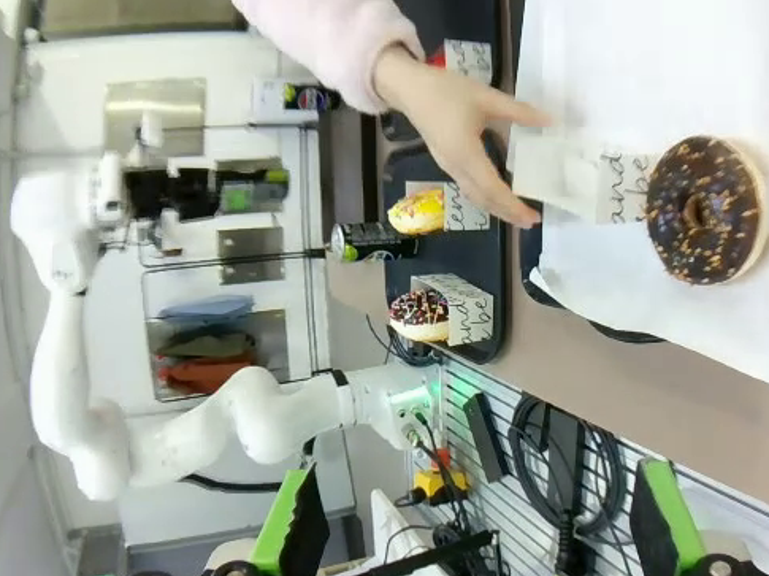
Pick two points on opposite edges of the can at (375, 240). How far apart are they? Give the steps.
Real size ~ 12.0 cm
Opposite edges: (330, 243), (417, 239)
Apparent size = sqrt((417 - 330)**2 + (243 - 239)**2) = 87 px
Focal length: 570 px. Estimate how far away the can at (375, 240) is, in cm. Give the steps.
Distance = focal length * real size / apparent size = 570 * 12.0 / 87 = 78.6 cm
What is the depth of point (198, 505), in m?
4.343
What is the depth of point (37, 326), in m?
3.695
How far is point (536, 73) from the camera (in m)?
0.467
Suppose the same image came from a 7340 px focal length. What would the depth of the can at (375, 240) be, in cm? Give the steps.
Distance = focal length * real size / apparent size = 7340 * 12.0 / 87 = 1012.4 cm
